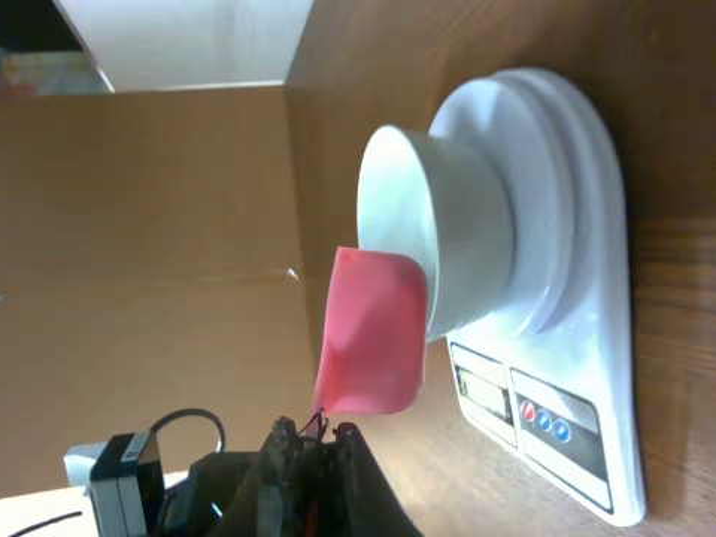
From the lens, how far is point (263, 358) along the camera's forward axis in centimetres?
103.2

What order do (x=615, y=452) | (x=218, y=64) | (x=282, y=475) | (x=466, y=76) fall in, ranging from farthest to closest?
(x=218, y=64)
(x=466, y=76)
(x=615, y=452)
(x=282, y=475)

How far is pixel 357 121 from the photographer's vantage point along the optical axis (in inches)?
22.88

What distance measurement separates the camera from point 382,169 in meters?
0.297

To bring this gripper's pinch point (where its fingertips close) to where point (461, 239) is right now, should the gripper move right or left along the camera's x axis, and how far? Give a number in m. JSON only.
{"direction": "right", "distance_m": 0.052}

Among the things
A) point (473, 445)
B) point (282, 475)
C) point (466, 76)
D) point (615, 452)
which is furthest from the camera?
point (473, 445)

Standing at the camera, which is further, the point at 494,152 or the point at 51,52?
the point at 51,52

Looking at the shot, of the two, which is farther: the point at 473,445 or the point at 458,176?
the point at 473,445

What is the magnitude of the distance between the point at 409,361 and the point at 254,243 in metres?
0.943

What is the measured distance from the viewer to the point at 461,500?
421mm

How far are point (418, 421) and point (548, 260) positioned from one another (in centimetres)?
32.2

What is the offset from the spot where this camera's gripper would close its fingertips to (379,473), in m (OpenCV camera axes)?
(0.010, -0.005, -0.023)

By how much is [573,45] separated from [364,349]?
0.208 m

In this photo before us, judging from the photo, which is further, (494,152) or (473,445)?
(473,445)

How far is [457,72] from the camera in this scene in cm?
34.7

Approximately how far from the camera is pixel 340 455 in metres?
0.076

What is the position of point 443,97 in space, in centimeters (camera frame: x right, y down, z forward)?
(6.4, -12.9, 37.1)

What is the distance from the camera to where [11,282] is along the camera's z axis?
2.981 ft

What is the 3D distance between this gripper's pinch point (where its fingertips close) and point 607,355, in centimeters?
16.4

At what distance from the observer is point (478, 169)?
0.235 metres

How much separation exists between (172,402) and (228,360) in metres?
0.143

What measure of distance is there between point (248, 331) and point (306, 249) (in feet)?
0.707

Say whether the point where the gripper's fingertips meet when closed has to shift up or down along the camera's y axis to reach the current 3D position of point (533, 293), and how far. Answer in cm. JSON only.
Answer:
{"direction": "up", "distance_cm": 2.3}

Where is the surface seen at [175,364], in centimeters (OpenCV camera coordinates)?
(-38.0, 20.0, 98.1)

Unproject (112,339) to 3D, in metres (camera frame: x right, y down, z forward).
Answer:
(-0.499, 0.144, 0.950)

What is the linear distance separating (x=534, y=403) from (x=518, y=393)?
0.050 feet

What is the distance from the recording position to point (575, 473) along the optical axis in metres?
0.248
